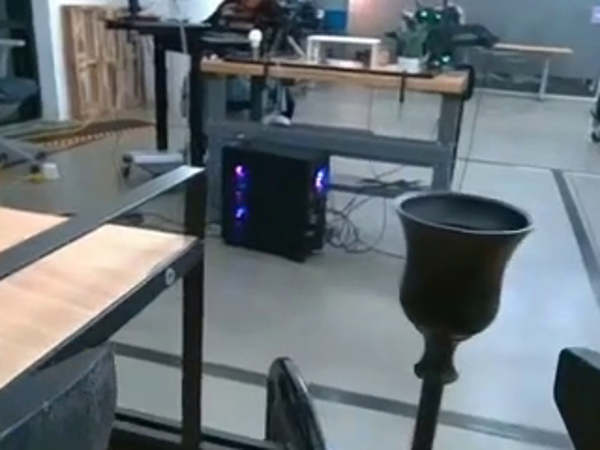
- Is point x=340, y=407 further back in the scene than point x=72, y=364? Answer yes or no.
= yes
- depth from camera for point x=597, y=75
(Unit: m) Digits only.
= 5.60
- Check whether the distance from the camera to point x=473, y=445 is below 4 meters. Answer yes or no.
= yes
- depth from camera for point x=368, y=227
(Unit: m) Digits only.
= 3.14
- Less than 4 meters between the lens and point x=280, y=231? Answer yes or no.
= yes
- Find the distance between point x=340, y=407 and point x=473, y=445. (Unit: m) Digits only.
= 0.39
